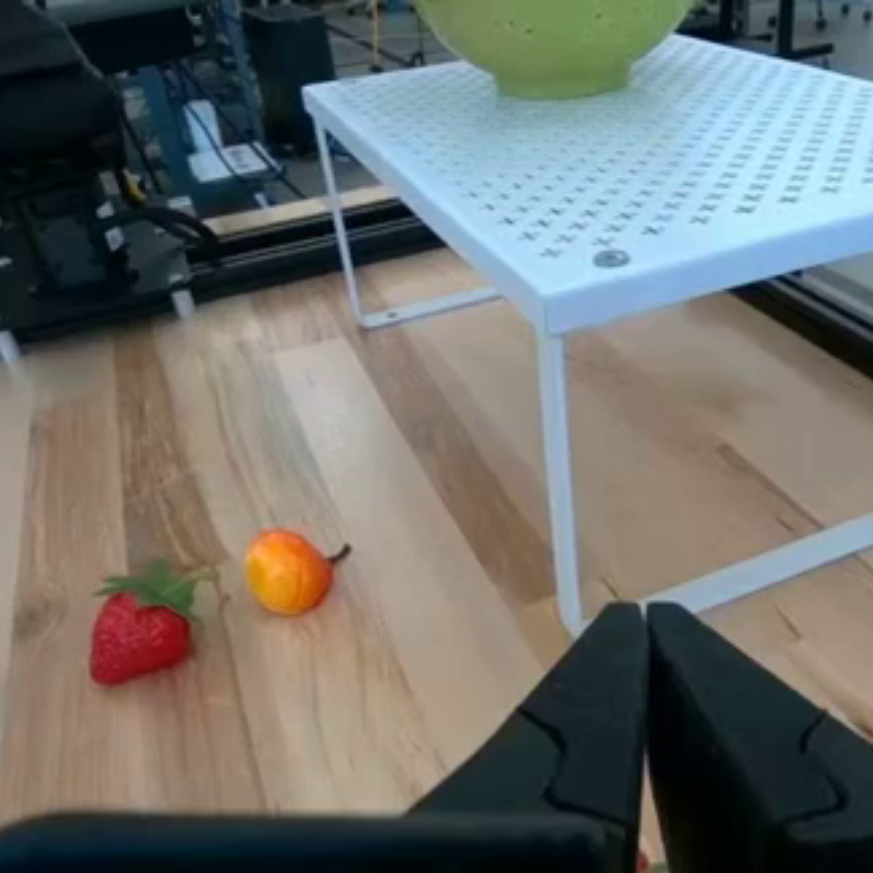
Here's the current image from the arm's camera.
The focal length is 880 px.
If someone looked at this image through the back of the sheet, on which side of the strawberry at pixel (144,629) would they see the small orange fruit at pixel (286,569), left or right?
Left

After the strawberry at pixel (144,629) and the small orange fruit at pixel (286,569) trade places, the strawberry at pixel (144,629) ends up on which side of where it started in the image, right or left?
Right

